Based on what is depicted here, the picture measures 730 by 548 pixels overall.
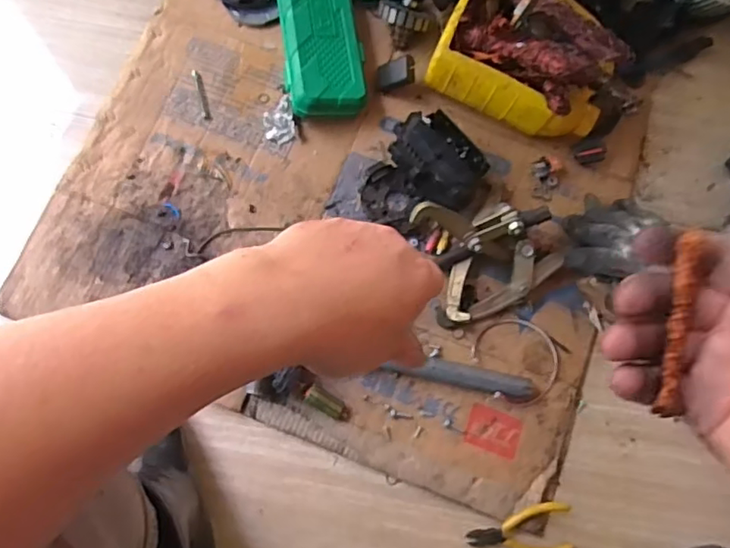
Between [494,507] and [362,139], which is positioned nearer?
[494,507]

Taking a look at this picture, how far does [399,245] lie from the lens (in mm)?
299

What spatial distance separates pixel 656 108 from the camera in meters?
0.84

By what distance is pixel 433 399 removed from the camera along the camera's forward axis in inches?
27.73

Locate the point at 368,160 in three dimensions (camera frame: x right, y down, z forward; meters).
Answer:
(0.004, -0.151, 0.771)

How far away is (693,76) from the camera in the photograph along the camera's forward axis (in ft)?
2.80

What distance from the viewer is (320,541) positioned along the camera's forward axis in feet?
2.20

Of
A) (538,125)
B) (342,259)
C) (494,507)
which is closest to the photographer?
(342,259)

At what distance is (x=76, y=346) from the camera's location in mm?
208

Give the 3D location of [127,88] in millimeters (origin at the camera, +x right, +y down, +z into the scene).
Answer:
(-326, -255, 778)

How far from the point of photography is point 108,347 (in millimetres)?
210

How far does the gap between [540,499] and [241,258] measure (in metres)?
0.57

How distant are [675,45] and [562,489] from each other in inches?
23.89

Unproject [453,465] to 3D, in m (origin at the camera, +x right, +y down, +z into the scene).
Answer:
(0.101, 0.218, 0.690)

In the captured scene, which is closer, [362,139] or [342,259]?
[342,259]

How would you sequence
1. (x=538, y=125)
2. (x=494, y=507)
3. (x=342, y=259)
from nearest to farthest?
(x=342, y=259)
(x=494, y=507)
(x=538, y=125)

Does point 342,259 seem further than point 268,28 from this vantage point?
No

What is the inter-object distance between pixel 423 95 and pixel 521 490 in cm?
51.6

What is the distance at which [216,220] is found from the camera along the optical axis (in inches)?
29.27

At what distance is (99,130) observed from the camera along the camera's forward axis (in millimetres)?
761

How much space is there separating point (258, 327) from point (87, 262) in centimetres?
57.8

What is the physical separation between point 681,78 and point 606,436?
52.4 cm

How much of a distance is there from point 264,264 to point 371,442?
48.0 cm
